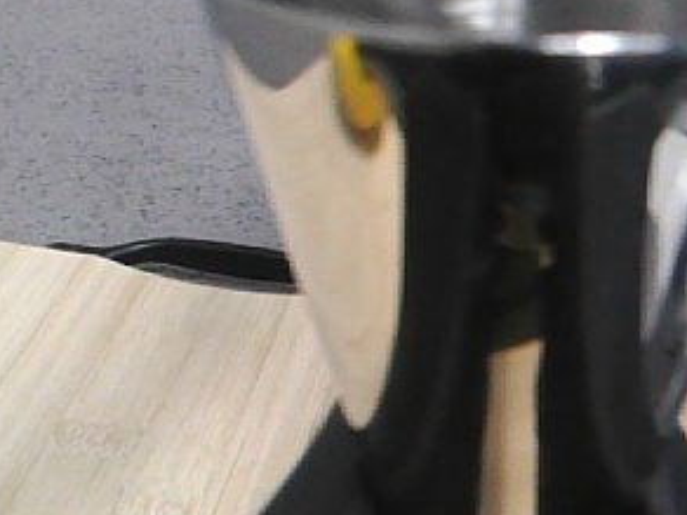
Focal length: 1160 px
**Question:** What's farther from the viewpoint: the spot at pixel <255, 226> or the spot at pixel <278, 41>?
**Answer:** It's the spot at pixel <255, 226>.

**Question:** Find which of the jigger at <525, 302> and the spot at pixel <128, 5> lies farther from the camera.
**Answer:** The spot at pixel <128, 5>, it's more distant.

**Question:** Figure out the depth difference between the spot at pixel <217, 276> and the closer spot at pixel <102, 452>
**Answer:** Roughly 0.081m farther from the camera.

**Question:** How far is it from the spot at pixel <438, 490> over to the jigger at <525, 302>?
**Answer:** Somewhere around 0.021m.

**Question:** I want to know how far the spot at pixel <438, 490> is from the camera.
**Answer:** Looks like 0.086m.

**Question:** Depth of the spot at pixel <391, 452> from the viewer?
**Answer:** Somewhere near 0.086m.

